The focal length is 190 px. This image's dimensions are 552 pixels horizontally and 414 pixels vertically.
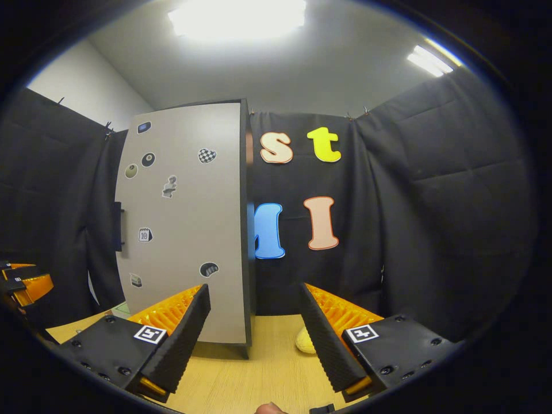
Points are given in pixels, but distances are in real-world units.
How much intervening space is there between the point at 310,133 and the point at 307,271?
2.975 ft

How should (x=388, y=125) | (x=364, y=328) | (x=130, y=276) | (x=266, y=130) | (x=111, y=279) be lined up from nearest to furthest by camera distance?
(x=364, y=328) < (x=130, y=276) < (x=111, y=279) < (x=388, y=125) < (x=266, y=130)

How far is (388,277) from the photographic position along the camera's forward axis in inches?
28.56

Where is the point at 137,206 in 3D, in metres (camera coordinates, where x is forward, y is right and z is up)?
(0.352, -0.331, 0.005)

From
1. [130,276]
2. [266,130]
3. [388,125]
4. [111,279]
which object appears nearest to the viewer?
[130,276]

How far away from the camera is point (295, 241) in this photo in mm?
903

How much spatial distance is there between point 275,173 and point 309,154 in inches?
9.61

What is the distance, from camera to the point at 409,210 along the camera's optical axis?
2.300 feet

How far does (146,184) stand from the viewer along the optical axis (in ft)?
1.198

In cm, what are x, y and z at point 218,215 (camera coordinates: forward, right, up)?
(38.7, -12.4, -2.0)

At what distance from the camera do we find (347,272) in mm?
882

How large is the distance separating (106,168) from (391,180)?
61.82 inches

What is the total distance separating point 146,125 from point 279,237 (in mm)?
778

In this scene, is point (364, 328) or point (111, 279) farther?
point (111, 279)

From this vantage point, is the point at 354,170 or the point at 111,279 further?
the point at 354,170

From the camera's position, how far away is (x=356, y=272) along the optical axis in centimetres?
86.5

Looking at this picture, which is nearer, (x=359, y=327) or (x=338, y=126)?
(x=359, y=327)

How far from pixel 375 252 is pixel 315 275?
13.74 inches

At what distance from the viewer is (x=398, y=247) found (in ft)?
2.364

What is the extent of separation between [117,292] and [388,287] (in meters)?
1.318

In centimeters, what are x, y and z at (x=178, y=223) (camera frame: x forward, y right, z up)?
(37.2, -21.8, -4.1)

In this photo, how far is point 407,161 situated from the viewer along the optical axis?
2.341 feet

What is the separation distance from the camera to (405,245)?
686 mm
